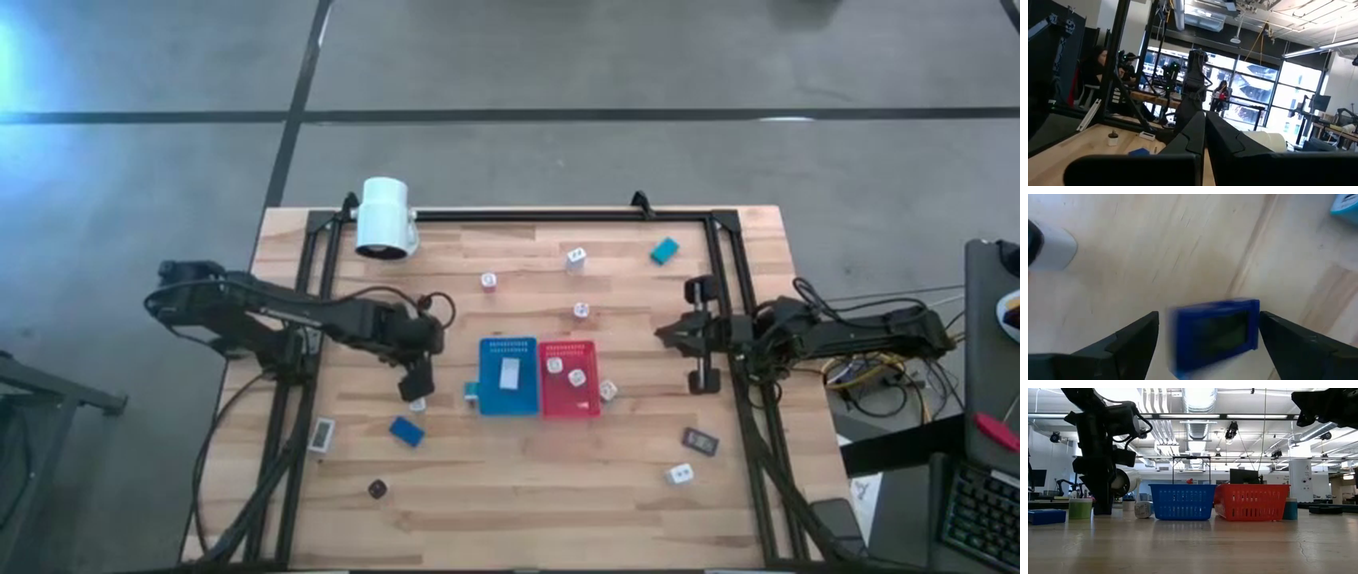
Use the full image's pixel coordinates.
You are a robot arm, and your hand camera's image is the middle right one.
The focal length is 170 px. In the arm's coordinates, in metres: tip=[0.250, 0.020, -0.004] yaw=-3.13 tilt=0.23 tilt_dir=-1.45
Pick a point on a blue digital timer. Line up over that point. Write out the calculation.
Blue digital timer: at (1216, 336)
Where the gripper would land: (1209, 317)
Offset right in the image ≈ 0.004 m
Offset up in the image ≈ -0.010 m
Image right, in the arm's axes = (cos(yaw), sin(yaw)) = (cos(-3.13), sin(-3.13)) = (-1.000, -0.012)
Image up, in the arm's axes = (-sin(yaw), cos(yaw)) = (0.012, -1.000)
Move = offset right × image right + offset up × image up = 0.004 × (-1.000, -0.012) + (-0.010) × (0.012, -1.000) = (-0.004, 0.010) m
New position = tip + move = (0.250, 0.020) + (-0.004, 0.010) = (0.246, 0.030) m
Length of the move = √((-0.004)² + 0.010²) = 0.011 m
Lined up to begin with (within 0.02 m)? 0.011 < 0.02, so yes
